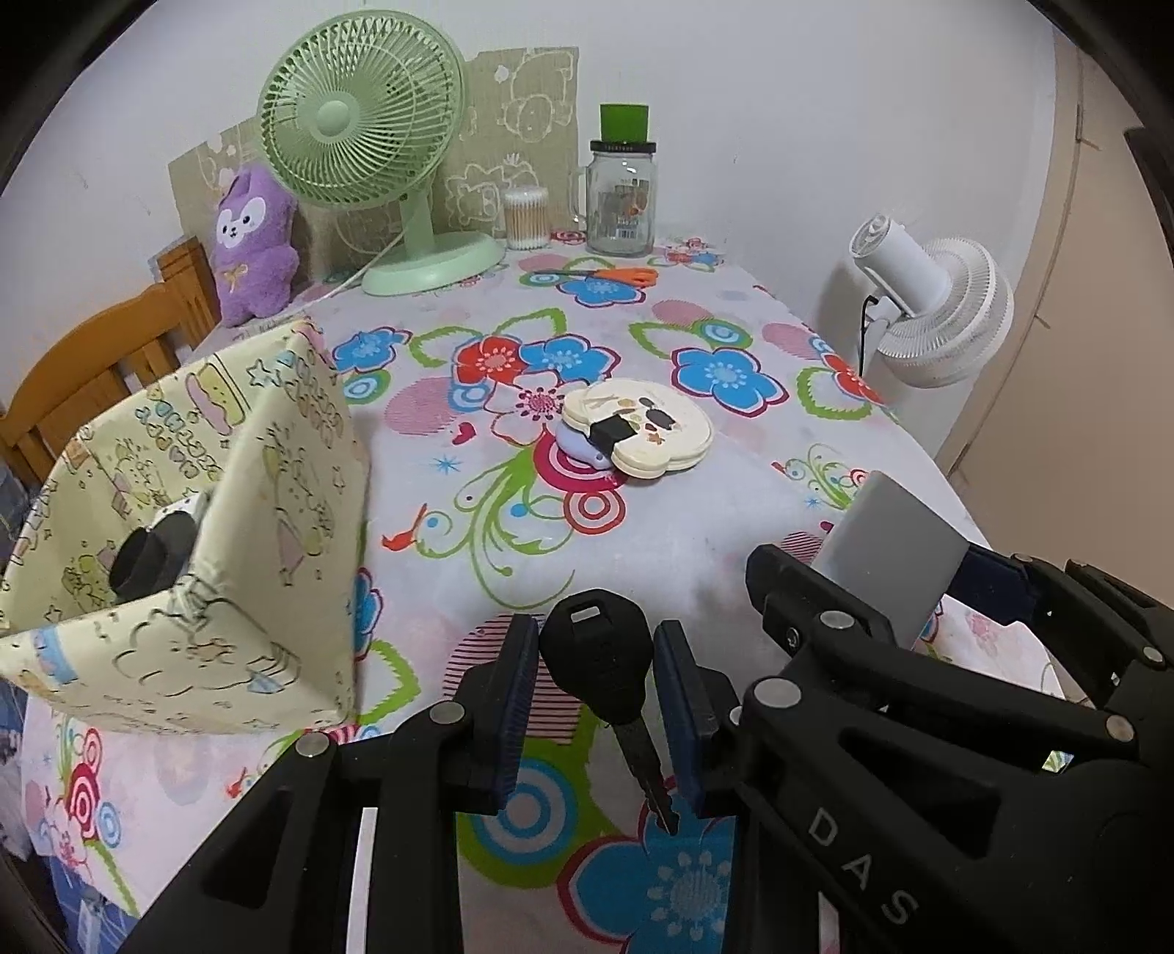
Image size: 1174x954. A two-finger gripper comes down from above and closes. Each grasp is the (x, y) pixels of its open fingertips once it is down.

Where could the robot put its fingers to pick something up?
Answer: [[555, 419], [668, 491]]

